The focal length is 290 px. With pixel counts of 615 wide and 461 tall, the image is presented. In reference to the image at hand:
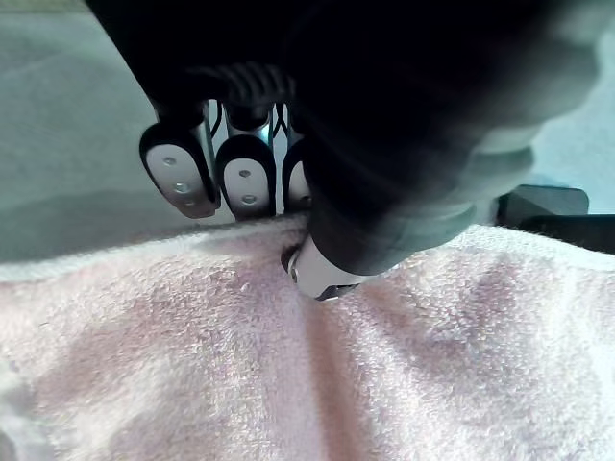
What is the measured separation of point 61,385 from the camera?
0.407 ft

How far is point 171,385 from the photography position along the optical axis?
4.65 inches

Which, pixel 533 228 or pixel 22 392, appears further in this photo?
pixel 533 228

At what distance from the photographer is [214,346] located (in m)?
0.117

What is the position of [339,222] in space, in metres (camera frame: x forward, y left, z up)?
(0.077, -0.006, 0.005)

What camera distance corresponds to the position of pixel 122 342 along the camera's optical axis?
12.1 cm

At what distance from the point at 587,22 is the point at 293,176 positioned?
0.240ft

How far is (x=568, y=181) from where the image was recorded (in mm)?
168

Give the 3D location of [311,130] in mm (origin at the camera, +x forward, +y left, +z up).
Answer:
(67, 1, 25)

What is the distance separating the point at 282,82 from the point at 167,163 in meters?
0.047

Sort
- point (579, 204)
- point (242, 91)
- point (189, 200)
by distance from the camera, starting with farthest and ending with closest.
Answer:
point (579, 204) > point (189, 200) > point (242, 91)

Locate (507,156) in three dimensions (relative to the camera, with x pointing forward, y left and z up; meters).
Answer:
(0.052, -0.035, 0.015)

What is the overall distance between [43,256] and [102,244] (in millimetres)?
28

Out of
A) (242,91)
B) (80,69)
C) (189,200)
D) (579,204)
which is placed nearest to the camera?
(242,91)

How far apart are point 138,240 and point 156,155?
5.2cm

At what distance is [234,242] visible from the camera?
0.382 ft

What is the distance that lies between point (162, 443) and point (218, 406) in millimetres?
29

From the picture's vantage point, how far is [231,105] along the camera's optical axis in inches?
2.95

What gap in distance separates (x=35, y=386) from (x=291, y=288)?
0.391 feet

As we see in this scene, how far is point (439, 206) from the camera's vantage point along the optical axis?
0.061 m

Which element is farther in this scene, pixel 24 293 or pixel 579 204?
pixel 579 204

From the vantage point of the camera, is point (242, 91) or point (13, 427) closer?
point (242, 91)

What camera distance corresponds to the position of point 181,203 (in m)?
0.108
